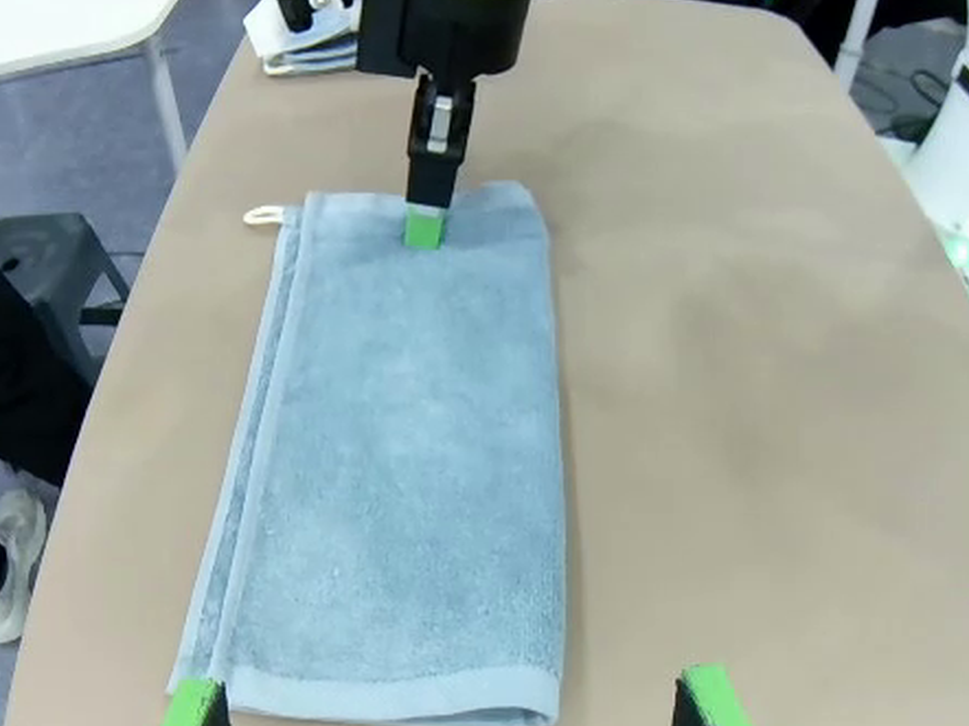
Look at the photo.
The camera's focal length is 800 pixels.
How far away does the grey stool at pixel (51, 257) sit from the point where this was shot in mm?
1215 mm
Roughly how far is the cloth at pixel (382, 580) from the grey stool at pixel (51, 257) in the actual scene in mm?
1147 mm
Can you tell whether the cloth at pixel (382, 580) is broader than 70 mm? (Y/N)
Y
